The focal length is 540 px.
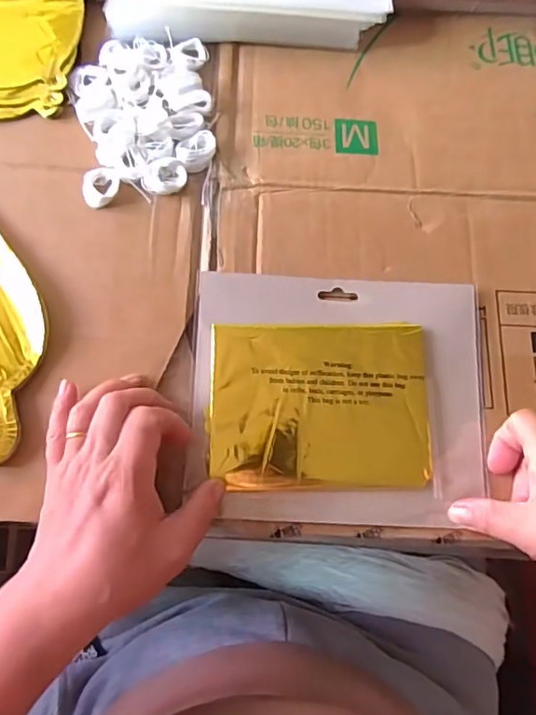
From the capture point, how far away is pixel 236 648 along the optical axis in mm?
411

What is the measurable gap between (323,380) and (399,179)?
172mm

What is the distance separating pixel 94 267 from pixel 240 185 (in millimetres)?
124

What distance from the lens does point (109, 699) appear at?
0.401 metres

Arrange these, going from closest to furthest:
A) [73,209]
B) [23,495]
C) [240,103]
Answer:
1. [23,495]
2. [73,209]
3. [240,103]

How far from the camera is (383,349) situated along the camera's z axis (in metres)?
0.372

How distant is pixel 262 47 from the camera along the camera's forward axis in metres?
0.442

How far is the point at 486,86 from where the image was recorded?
0.448 m

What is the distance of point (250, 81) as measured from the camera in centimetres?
43.3

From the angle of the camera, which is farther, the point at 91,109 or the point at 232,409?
the point at 91,109

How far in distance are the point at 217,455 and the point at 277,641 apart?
167 mm

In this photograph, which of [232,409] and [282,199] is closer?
[232,409]

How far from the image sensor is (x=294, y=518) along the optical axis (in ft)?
1.161

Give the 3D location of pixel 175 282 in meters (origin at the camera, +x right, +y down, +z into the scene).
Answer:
(-0.066, -0.054, 0.382)

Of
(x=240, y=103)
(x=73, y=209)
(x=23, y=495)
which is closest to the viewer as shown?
(x=23, y=495)

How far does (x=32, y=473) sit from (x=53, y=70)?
1.019 feet

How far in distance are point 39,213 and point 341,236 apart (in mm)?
222

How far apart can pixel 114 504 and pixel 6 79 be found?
1.130 ft

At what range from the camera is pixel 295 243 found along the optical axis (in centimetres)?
39.3

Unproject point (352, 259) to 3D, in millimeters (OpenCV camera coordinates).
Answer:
(61, -72, 394)

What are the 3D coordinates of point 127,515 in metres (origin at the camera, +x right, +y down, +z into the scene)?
(-0.076, 0.084, 0.292)

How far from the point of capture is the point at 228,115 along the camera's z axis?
1.381ft

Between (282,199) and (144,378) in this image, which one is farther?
(282,199)
